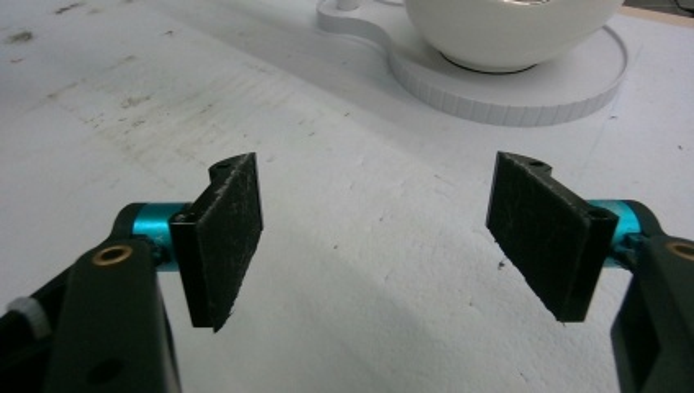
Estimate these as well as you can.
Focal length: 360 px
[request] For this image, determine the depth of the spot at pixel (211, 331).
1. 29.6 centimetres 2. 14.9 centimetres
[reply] 2
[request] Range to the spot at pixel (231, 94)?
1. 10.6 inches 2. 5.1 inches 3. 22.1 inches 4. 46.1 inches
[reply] 1
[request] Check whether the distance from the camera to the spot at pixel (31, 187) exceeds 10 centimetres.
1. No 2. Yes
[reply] 2
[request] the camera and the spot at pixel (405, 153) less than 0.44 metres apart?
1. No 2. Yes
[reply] 2
